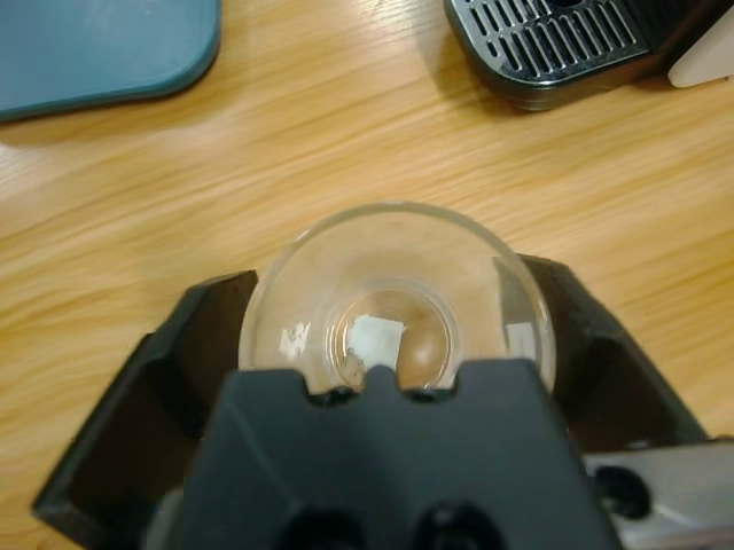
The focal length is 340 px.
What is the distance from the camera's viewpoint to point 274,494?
43 mm

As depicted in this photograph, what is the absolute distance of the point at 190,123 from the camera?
0.573 feet

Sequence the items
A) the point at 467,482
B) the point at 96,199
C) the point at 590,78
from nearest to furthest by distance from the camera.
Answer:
the point at 467,482 < the point at 590,78 < the point at 96,199

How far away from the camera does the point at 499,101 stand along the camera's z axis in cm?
17.2

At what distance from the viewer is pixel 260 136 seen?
17.3 cm

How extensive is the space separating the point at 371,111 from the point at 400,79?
0.02 m

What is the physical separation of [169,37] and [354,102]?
0.353 feet

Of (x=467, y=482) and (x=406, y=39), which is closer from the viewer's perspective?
(x=467, y=482)

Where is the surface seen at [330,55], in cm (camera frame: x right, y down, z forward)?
(-2.3, -12.6, 17.7)

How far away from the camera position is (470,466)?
0.04 metres

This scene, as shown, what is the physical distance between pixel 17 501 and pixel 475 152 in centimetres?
27.9

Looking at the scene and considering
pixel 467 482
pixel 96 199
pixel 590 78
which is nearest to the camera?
pixel 467 482

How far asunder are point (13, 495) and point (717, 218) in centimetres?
36.6

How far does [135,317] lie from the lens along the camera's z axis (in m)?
0.16

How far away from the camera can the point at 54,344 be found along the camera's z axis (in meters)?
0.16

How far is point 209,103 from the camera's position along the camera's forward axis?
176mm

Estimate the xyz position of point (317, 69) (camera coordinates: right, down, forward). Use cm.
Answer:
(-3.0, -11.8, 17.6)

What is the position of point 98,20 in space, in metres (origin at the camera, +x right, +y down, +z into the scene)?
(-0.156, -0.156, 0.183)

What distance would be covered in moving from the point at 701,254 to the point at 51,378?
0.32 m

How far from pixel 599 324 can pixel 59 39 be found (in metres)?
0.29

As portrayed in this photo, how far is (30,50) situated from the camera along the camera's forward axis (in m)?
0.18

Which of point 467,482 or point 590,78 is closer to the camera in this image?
point 467,482
